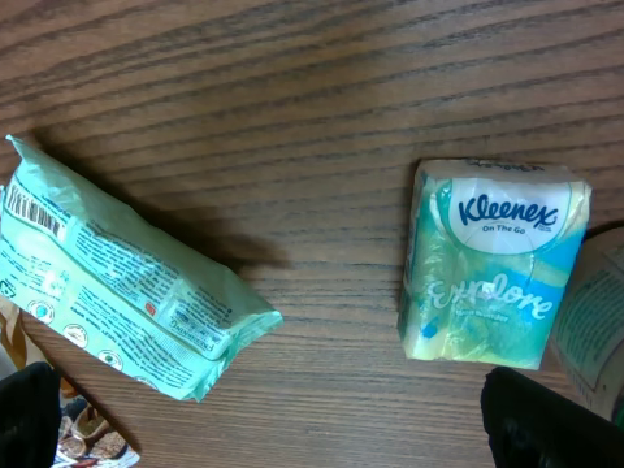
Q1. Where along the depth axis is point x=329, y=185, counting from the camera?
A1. 167 mm

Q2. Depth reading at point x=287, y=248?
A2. 181 mm

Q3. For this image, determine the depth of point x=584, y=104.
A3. 148 mm

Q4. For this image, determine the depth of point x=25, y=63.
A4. 154 mm

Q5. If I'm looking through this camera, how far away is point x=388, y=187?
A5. 166 mm

